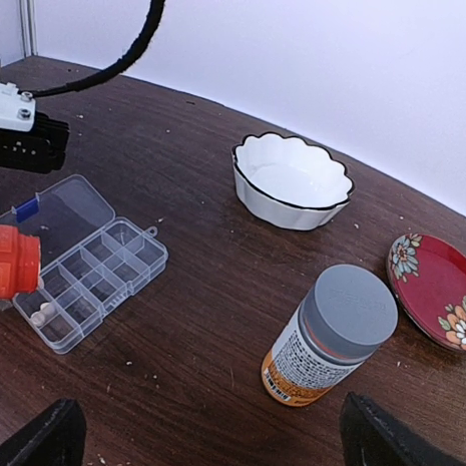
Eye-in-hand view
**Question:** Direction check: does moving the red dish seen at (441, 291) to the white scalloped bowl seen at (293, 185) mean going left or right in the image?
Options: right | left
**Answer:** left

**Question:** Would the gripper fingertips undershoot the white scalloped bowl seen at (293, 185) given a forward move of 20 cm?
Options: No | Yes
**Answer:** Yes

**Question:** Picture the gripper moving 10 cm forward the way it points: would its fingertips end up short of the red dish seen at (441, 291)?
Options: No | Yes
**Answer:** Yes

